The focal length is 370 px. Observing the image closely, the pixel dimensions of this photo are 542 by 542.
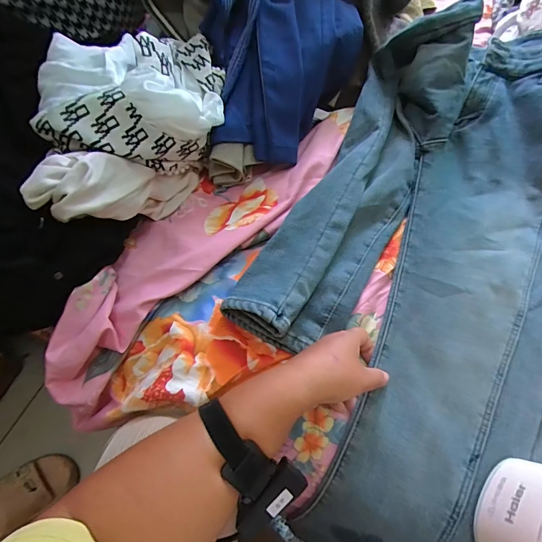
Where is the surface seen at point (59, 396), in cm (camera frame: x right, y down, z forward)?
(-24.3, 14.4, 42.8)

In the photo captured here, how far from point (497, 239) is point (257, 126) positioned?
36.6cm

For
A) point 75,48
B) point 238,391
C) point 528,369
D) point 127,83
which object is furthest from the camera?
point 75,48

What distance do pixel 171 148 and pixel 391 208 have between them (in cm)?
31.0

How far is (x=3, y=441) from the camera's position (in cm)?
88.5

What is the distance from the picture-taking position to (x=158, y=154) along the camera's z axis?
483mm

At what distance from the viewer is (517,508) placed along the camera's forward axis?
32.4 centimetres

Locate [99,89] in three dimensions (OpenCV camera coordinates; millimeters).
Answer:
(-208, -220, 453)

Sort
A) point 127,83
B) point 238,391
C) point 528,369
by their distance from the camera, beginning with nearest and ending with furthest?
point 238,391 → point 528,369 → point 127,83

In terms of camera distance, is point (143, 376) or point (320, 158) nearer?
point (143, 376)

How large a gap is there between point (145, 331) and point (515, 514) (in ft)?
1.358

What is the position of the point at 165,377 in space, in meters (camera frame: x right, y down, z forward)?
(-0.119, 0.121, 0.423)

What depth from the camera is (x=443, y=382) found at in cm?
42.2

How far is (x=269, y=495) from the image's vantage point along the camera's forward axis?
333 mm

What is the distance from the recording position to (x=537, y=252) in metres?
0.498

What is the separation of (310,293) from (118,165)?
0.280 metres

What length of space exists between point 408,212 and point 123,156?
386mm

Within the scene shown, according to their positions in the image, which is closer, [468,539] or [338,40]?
[468,539]

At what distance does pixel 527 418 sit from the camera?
0.401 metres

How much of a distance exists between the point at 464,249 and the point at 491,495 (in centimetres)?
28.2

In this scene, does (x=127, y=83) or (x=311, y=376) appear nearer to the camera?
(x=311, y=376)

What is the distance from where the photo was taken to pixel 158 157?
485mm

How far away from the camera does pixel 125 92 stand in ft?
1.489
